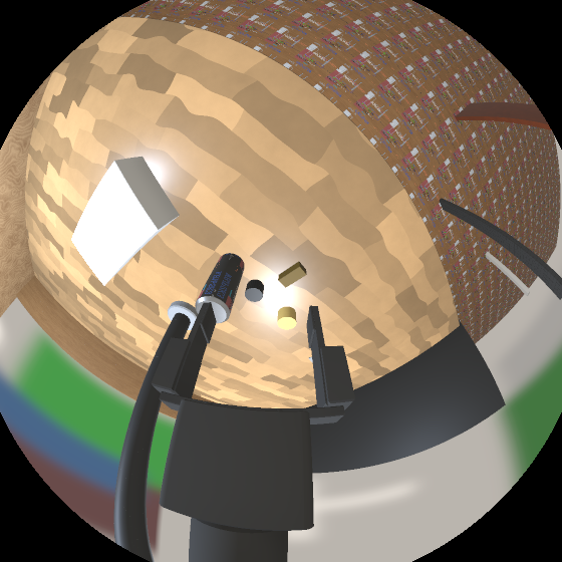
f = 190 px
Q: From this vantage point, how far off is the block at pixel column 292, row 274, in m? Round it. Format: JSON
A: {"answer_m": 0.35}
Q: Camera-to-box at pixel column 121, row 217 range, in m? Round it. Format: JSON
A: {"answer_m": 0.23}
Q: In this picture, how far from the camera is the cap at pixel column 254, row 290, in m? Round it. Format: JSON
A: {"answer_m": 0.37}
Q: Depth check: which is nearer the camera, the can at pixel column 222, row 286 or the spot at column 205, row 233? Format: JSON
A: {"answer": "can at pixel column 222, row 286"}
